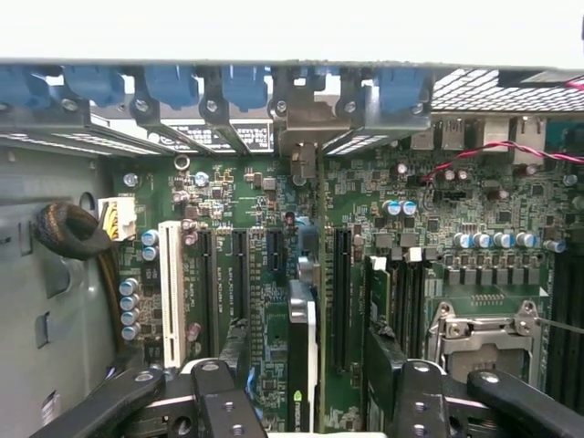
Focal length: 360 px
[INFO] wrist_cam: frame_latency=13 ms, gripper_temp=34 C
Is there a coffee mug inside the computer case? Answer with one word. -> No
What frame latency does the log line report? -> 13 ms
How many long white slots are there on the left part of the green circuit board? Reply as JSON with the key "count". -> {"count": 1}
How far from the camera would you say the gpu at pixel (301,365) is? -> From where the picture was taken, the gpu at pixel (301,365) is about 15.4 cm away.
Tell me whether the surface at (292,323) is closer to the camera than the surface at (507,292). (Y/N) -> Y
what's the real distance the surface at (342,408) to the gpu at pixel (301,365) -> Measured point to point, the surface at (342,408) and the gpu at pixel (301,365) are 10.4 cm apart.
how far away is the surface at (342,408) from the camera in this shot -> The surface at (342,408) is at a depth of 23.3 cm.
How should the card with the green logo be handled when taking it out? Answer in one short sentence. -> Release any latch holding it, then grip it by its edges and pull it straight out of the slot.
